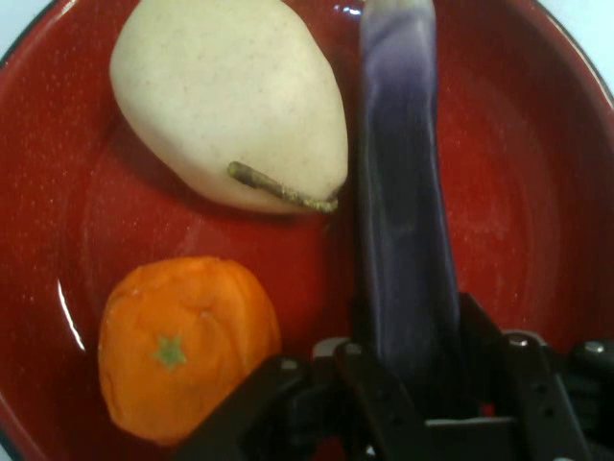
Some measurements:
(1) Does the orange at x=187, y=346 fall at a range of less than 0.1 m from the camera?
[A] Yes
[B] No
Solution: B
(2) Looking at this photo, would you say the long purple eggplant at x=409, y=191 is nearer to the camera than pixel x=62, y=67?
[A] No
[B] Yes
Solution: B
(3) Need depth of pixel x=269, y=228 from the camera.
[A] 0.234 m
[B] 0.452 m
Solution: A
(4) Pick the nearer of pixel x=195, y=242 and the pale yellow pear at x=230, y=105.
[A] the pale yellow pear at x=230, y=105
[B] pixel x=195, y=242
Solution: A
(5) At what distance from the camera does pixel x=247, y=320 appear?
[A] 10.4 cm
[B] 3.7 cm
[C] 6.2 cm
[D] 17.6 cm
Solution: D
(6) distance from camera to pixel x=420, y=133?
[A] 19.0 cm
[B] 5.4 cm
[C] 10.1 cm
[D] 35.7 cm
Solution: A
